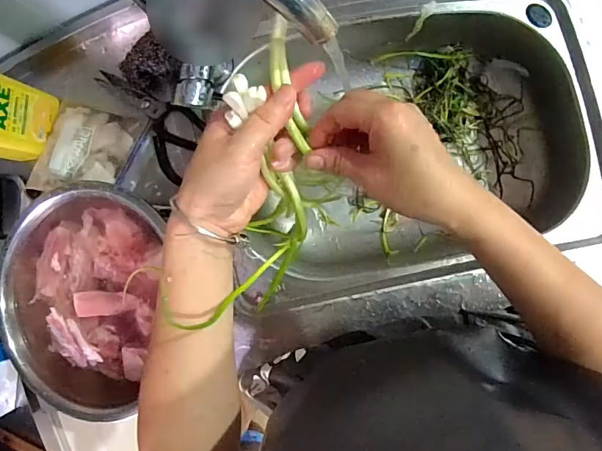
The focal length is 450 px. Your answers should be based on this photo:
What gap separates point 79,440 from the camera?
625 mm

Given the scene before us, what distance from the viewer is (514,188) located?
2.082ft

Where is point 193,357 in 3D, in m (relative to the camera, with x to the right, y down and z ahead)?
(-0.077, 0.090, 0.302)

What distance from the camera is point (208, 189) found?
29.3 cm

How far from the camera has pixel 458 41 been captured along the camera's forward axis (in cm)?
62.0

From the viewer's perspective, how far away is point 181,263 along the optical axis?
303 millimetres

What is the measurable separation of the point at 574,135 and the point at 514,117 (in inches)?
5.26

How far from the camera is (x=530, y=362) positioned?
0.277 m

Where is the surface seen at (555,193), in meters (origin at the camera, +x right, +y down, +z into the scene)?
(0.358, -0.059, 0.573)

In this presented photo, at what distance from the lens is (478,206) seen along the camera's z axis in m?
0.264

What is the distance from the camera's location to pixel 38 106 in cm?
48.5

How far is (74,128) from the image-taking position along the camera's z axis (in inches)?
19.97

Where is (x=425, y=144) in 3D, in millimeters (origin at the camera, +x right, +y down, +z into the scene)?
(74, -51, 265)

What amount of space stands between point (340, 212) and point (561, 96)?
36.0cm

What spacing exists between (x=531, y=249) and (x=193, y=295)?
0.229 metres
